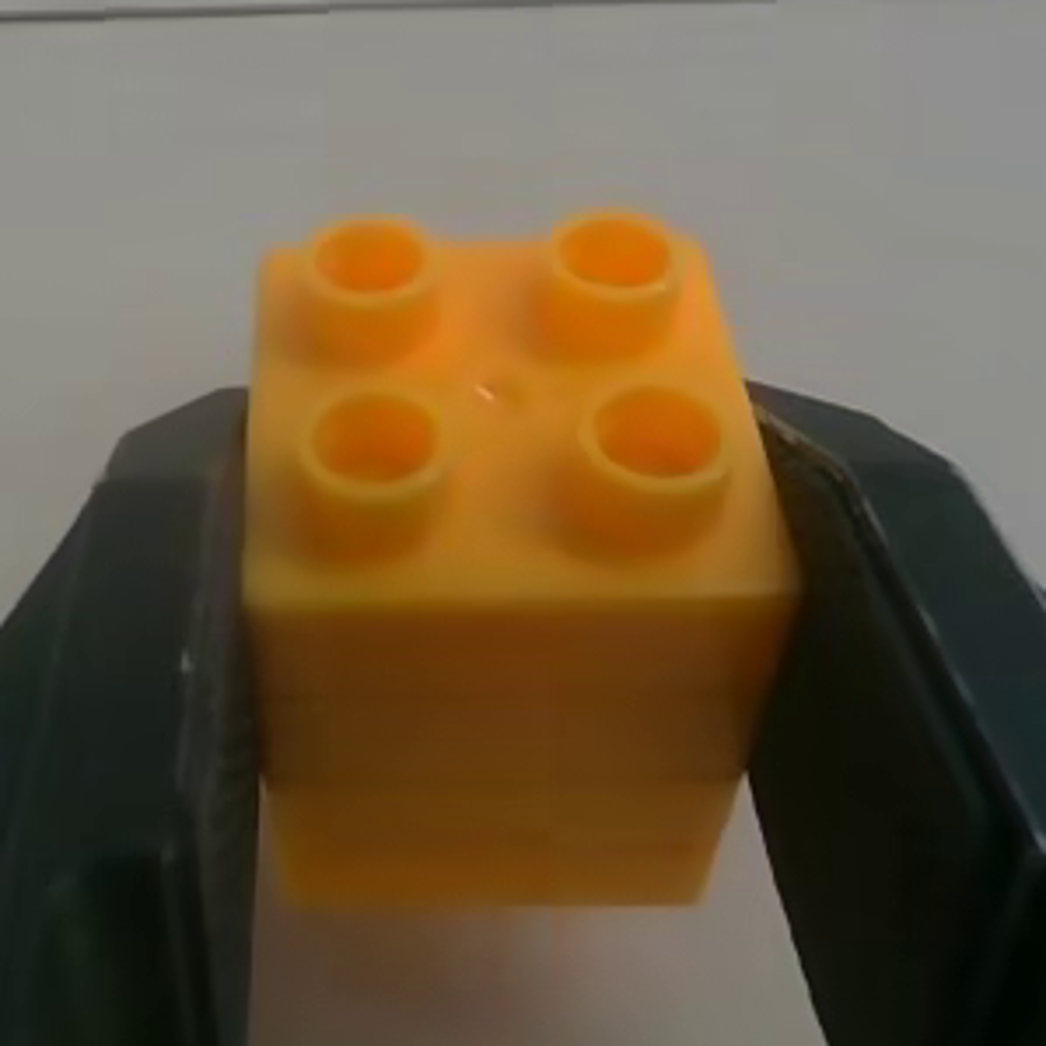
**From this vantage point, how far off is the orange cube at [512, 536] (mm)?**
Roughly 77 millimeters.

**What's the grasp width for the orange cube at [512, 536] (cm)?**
It measures about 3.0 centimeters.

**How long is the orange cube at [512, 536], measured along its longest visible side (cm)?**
I'd say 4.4 centimeters.

